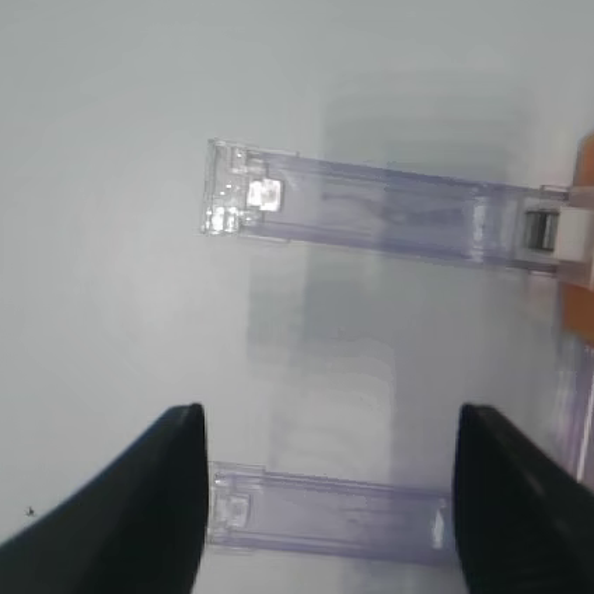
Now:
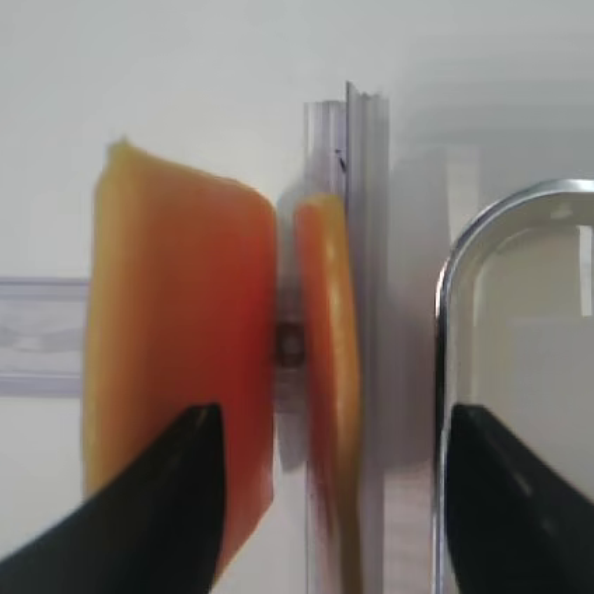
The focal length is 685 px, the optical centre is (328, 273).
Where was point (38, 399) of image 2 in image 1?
[401, 257]
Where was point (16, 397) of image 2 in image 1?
[385, 254]
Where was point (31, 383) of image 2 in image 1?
[398, 245]
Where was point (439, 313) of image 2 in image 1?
out of view
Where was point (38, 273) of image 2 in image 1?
[415, 170]
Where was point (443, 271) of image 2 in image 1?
out of view
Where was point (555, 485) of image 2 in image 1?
on the gripper
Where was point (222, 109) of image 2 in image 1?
[561, 75]
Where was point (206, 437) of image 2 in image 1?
on the gripper
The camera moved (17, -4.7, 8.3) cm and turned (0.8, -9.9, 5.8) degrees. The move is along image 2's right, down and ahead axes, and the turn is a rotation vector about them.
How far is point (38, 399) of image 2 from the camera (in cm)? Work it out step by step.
Match in image 1: (401, 257)
Lens distortion: small
Corrected for the turn = (401, 257) rotated by (-0.8, 9.9, -5.8) degrees = (522, 253)
Disparity in x = 522 − 38 = 484 px
Pixels from centre = 522 − 328 = 194 px
Depth = (focal length × move right − pixels from centre × move ahead) ÷ disparity = (685 × 17 − 194 × 8.3) ÷ 484 = (11645 − 1610.2) ÷ 484 = 10034.8 ÷ 484 = 20.7 cm
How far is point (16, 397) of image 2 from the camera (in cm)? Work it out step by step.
Match in image 1: (385, 254)
Lens distortion: small
Corrected for the turn = (385, 254) rotated by (-0.8, 9.9, -5.8) degrees = (505, 251)
Disparity in x = 505 − 16 = 489 px
Pixels from centre = 505 − 328 = 177 px
Depth = (focal length × move right − pixels from centre × move ahead) ÷ disparity = (685 × 17 − 177 × 8.3) ÷ 489 = (11645 − 1469.1) ÷ 489 = 10175.9 ÷ 489 = 20.8 cm
